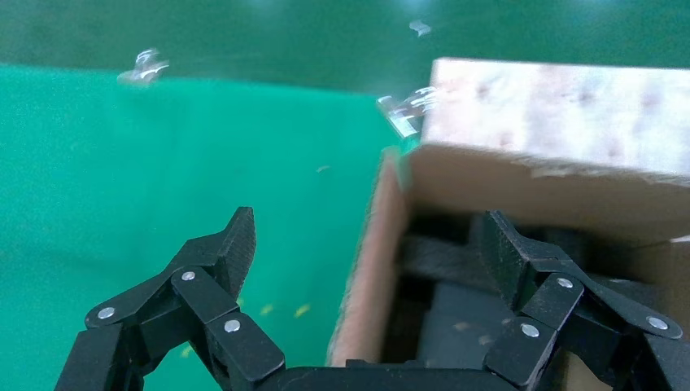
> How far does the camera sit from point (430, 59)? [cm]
53.0 cm
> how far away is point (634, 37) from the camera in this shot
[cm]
45.7 cm
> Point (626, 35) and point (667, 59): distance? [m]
0.056 m
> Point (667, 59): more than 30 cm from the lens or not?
Yes
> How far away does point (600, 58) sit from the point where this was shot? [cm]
46.4 cm
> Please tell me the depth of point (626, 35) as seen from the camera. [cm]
46.0 cm
